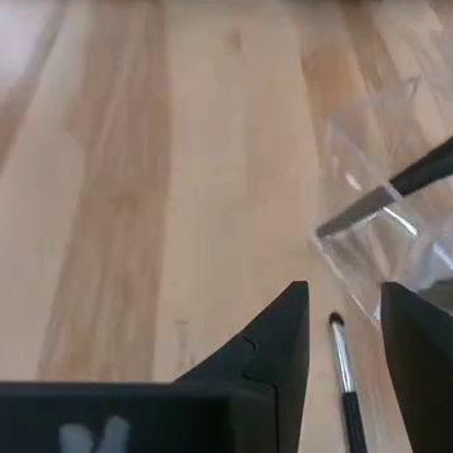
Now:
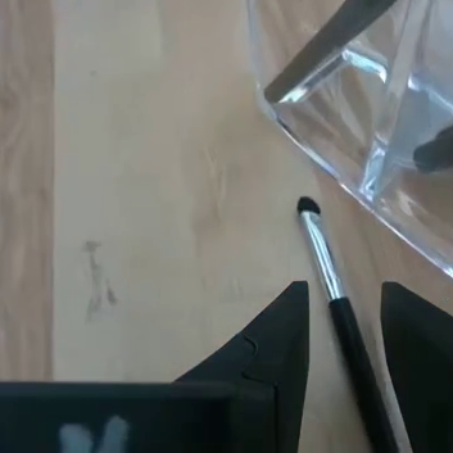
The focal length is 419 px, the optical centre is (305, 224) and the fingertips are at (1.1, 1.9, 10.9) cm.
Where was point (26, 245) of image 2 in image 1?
[137, 315]
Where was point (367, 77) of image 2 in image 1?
[398, 232]
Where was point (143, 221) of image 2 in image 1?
[220, 311]
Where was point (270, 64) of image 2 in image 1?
[323, 207]
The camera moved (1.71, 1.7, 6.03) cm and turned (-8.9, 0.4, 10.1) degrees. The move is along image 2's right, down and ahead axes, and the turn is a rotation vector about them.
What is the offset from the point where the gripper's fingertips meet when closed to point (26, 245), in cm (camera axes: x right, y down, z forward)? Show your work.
Same point in image 1: (137, 315)
Lens distortion: small
With the camera's turn undone = (137, 315) rotated by (8.9, -0.4, -10.1) degrees = (151, 276)
Parallax in x = 151 − 26 = 125 px
Pixels from centre = 151 − 305 = -154 px
Depth = (focal length × move right − pixels from centre × move ahead) / parallax = (419 × 1.71 − (-154) × 6.03) / 125 = (716.49 − (-928.62)) / 125 = 1645.11 / 125 = 13.2 cm
Right of the camera = (x − centre x) × depth / focal length = (26 − 305) × 13.2 / 419 = -8.8 cm
Down from the camera = (y − centre y) × depth / focal length = (245 − 224) × 13.2 / 419 = 0.7 cm
From the fingertips = (right, down, depth) − fingertips = (-8.8, 0.7, 13.2) − (1.1, 1.9, 10.9) = (-9.9, -1.2, 2.3) cm
Between the fingers? no
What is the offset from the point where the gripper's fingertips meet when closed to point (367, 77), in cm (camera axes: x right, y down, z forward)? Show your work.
Same point in image 1: (398, 232)
Lens distortion: small
With the camera's turn undone = (398, 232) rotated by (8.9, -0.4, -10.1) degrees = (390, 150)
Parallax in y = 150 − 77 = 73 px
Pixels from centre = 150 − 224 = -74 px
Depth = (focal length × move down − pixels from centre × move ahead) / parallax = (419 × 1.7 − (-74) × 6.03) / 73 = (712.3 − (-446.22)) / 73 = 1158.52 / 73 = 15.9 cm
Right of the camera = (x − centre x) × depth / focal length = (367 − 305) × 15.9 / 419 = 2.4 cm
Down from the camera = (y − centre y) × depth / focal length = (77 − 224) × 15.9 / 419 = -5.6 cm
From the fingertips = (right, down, depth) − fingertips = (2.4, -5.6, 15.9) − (1.1, 1.9, 10.9) = (1.3, -7.5, 5.0) cm
Between the fingers? no
